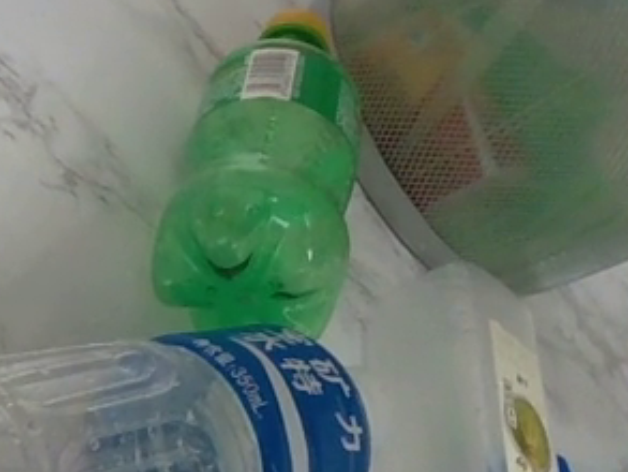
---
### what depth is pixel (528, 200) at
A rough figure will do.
39 centimeters

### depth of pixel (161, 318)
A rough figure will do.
27 centimeters

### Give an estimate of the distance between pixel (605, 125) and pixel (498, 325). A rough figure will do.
10 centimeters

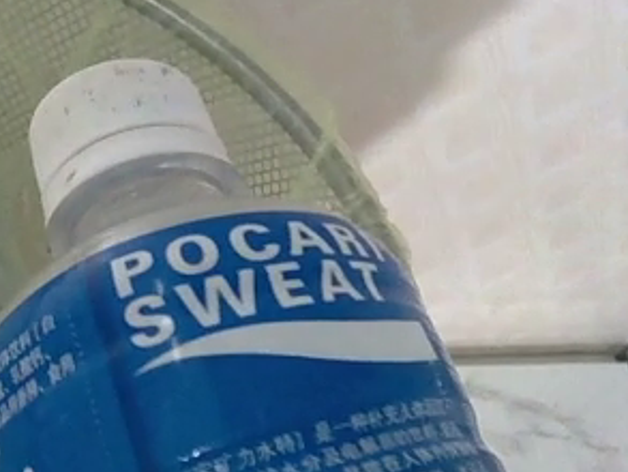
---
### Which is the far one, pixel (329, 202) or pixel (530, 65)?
Pixel (530, 65)

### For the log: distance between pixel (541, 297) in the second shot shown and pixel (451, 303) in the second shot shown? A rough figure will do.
7 centimeters

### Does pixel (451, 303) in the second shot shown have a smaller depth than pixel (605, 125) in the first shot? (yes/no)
No

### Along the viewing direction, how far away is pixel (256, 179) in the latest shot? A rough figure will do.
24 centimeters

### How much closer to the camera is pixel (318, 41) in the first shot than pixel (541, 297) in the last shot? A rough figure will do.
25 centimeters

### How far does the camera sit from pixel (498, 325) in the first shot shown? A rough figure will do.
33 centimeters

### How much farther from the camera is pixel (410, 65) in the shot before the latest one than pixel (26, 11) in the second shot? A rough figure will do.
15 centimeters

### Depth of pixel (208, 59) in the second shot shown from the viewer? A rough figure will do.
24 centimeters

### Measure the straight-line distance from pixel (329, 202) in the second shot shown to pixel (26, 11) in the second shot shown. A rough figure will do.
11 centimeters

